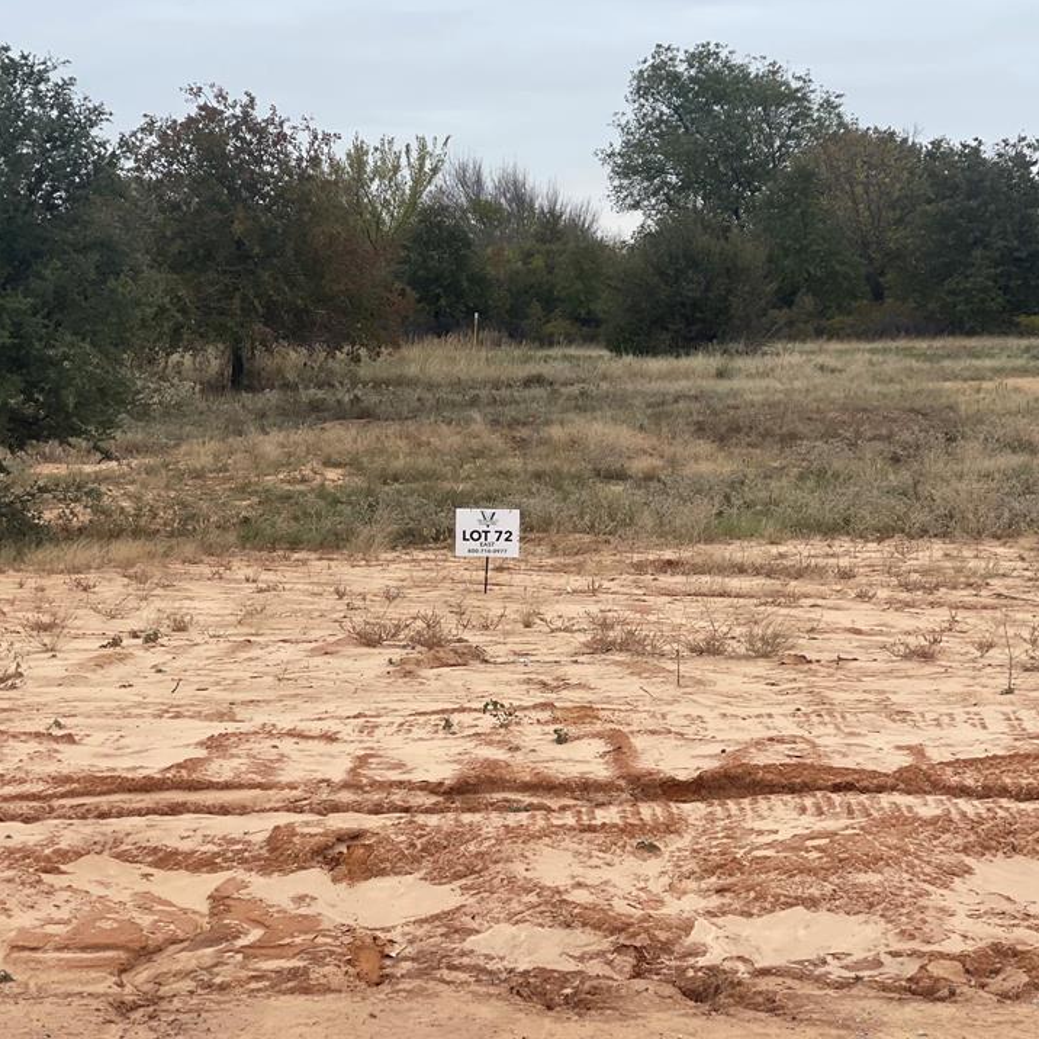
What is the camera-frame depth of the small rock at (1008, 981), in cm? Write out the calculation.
Edges: (988, 984), (1029, 984)
Real size parallel to the image plane: about 13.2 cm
Apparent size = 1029 - 988 = 41 px
Focal length: about 1330 px
Depth = focal length * real size / apparent size = 1330 * 13.2 / 41 = 428.2 cm
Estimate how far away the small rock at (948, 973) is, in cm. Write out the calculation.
Edges: (924, 967), (967, 975)
Real size parallel to the image plane: about 14.4 cm
Apparent size = sqrt((967 - 924)^2 + (975 - 967)^2) = 44 px
Depth = focal length * real size / apparent size = 1330 * 14.4 / 44 = 435.3 cm
